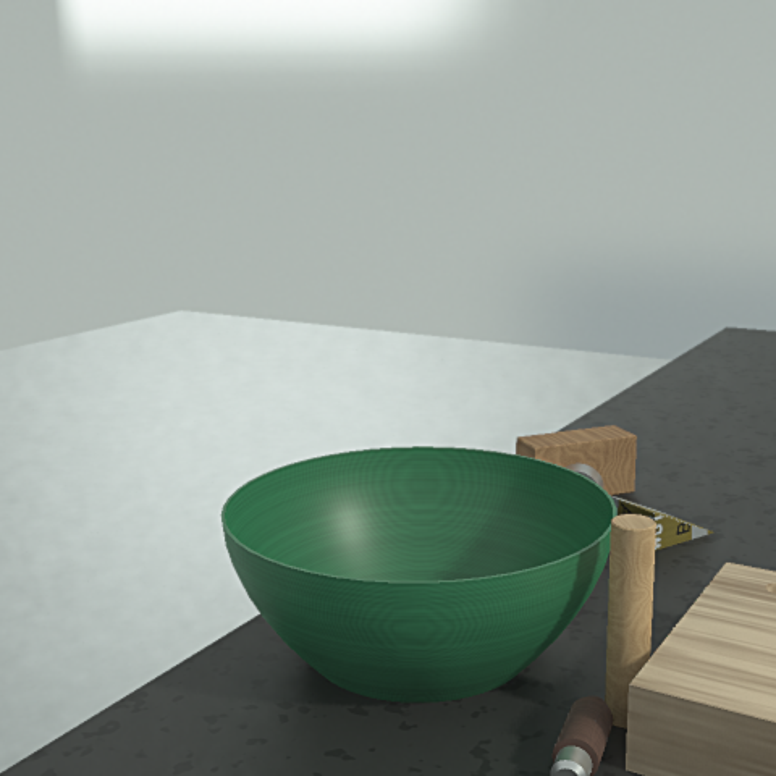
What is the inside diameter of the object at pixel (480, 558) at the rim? 0.18 m
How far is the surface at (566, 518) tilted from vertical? 21 deg
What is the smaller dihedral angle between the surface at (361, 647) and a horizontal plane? 63 deg
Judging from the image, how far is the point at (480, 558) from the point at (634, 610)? 0.15 m
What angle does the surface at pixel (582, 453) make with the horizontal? 90 deg
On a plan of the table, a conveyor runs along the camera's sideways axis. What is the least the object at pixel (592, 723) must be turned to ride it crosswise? 21 deg
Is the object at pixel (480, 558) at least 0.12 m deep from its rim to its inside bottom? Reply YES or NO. NO
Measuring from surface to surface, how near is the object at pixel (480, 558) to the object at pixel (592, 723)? 0.03 m
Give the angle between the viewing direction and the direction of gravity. 76 deg
